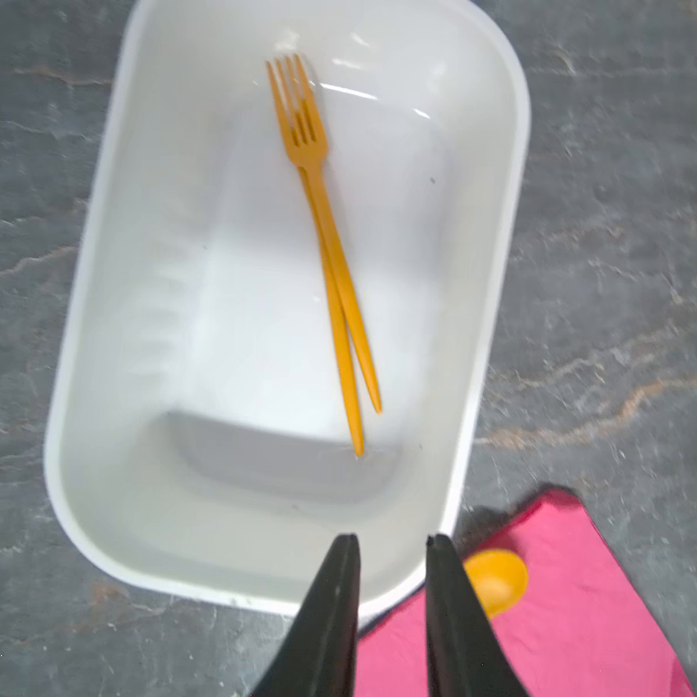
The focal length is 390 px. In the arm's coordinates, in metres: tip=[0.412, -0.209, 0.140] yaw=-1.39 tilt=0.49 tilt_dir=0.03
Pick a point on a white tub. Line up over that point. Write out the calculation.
White tub: pixel (206, 477)
Going straight down, the gripper lands at: (367, 438)
Offset right in the picture ≈ -0.090 m
Offset up in the picture ≈ -0.019 m
Picture right, in the arm's axes = (cos(yaw), sin(yaw)) = (cos(-1.39), sin(-1.39)) = (0.180, -0.984)
Picture up, in the arm's axes = (-sin(yaw), cos(yaw)) = (0.984, 0.180)
Move = offset right · picture right + offset up · picture up = -0.090 · (0.180, -0.984) + (-0.019) · (0.984, 0.180) = (-0.035, 0.085) m
Goal = tip + move = (0.412, -0.209) + (-0.035, 0.085) = (0.377, -0.124) m
Distance to move = √((-0.035)² + 0.085²) = 0.092 m
Lined up already (within 0.02 m)? 0.092 ≥ 0.02, so no
